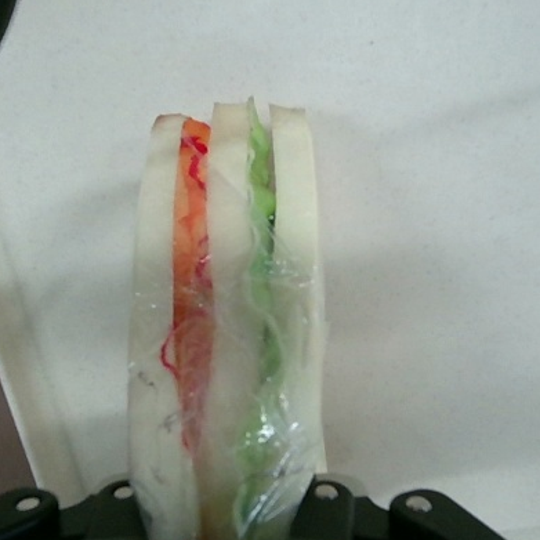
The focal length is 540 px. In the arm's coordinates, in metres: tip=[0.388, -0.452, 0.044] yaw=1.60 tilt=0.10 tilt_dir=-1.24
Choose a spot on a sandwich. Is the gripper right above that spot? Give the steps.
Sandwich: pixel (229, 354)
Where the gripper would land: (261, 392)
Error right in the picture ≈ 0.006 m, after correcting for the viewing angle (in raw pixels, the point is left of the landing spot)
Error up in the picture ≈ 0.047 m
Picture right, in the arm's axes = (cos(yaw), sin(yaw)) = (cos(1.60), sin(1.60)) = (-0.029, 1.000)
Picture up, in the arm's axes = (-sin(yaw), cos(yaw)) = (-1.000, -0.029)
Move = error right · picture right + error up · picture up = 0.006 · (-0.029, 1.000) + 0.047 · (-1.000, -0.029) = (-0.047, 0.005) m
New position = tip + move = (0.388, -0.452) + (-0.047, 0.005) = (0.341, -0.447) m
Distance to move = √((-0.047)² + 0.005²) = 0.047 m
Lined up (within 0.02 m)? 0.047 ≥ 0.02, so no
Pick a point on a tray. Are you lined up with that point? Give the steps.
Tray: pixel (502, 187)
Where the gripper would land: (261, 392)
Error right in the picture ≈ 0.084 m
Error up in the picture ≈ 0.078 m
Picture right, in the arm's axes = (cos(yaw), sin(yaw)) = (cos(1.60), sin(1.60)) = (-0.029, 1.000)
Picture up, in the arm's axes = (-sin(yaw), cos(yaw)) = (-1.000, -0.029)
Move = error right · picture right + error up · picture up = 0.084 · (-0.029, 1.000) + 0.078 · (-1.000, -0.029) = (-0.080, 0.082) m
New position = tip + move = (0.388, -0.452) + (-0.080, 0.082) = (0.308, -0.370) m
Distance to move = √((-0.080)² + 0.082²) = 0.115 m
Lined up (within 0.02 m)? 0.115 ≥ 0.02, so no
